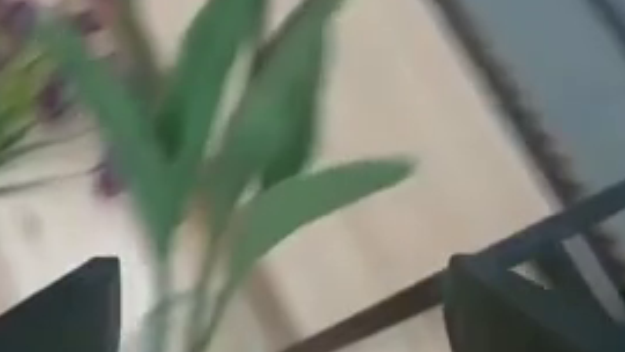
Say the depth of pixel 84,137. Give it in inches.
~17.3 inches.

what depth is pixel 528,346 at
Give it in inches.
~3.4 inches.

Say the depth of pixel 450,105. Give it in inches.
~19.9 inches.

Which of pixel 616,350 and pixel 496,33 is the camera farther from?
Pixel 496,33.

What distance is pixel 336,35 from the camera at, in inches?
~19.3 inches.

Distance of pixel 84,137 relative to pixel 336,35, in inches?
~6.8 inches.

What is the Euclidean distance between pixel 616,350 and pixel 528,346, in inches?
~0.4 inches.

